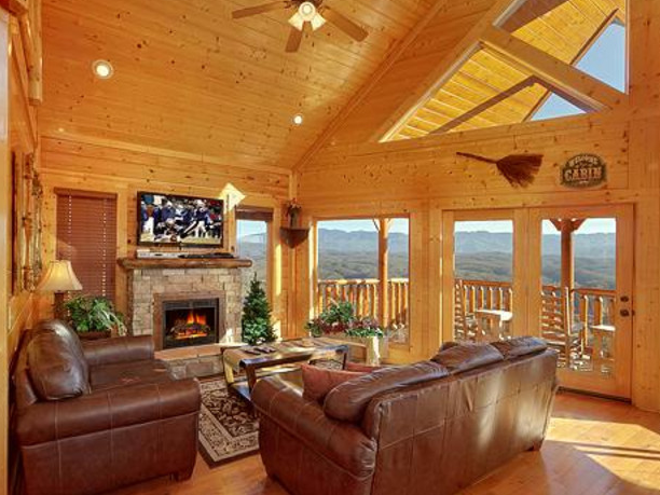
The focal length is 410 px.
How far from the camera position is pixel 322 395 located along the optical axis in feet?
7.55

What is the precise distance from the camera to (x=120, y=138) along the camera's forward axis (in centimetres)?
513

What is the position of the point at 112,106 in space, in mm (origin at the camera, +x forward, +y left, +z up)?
(4727, 2605, 1688)

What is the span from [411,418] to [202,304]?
13.6 ft

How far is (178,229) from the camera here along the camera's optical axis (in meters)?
5.60

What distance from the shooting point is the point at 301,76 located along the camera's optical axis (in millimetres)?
5467

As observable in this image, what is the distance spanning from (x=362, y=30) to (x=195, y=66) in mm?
2219

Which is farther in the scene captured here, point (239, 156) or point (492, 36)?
point (239, 156)

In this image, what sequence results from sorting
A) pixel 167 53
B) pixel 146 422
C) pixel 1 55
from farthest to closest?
1. pixel 167 53
2. pixel 146 422
3. pixel 1 55

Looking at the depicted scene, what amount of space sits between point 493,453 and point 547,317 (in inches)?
109

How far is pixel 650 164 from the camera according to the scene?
173 inches

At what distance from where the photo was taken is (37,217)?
150 inches

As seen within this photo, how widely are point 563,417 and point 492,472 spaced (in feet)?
5.02

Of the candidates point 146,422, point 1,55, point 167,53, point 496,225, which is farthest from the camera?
point 496,225

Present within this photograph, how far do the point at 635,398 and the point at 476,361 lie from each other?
119 inches

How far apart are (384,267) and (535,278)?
6.79 feet

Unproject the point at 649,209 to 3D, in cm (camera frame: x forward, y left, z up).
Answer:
(438, -317, 37)

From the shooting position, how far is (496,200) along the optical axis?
5197mm

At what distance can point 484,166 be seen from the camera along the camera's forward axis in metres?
5.28

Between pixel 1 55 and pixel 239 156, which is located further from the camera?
pixel 239 156

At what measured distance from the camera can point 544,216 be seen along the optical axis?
495 cm

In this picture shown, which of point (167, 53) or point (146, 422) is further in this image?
point (167, 53)

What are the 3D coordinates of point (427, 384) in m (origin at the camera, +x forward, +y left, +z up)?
(2.19, -0.51, -0.72)
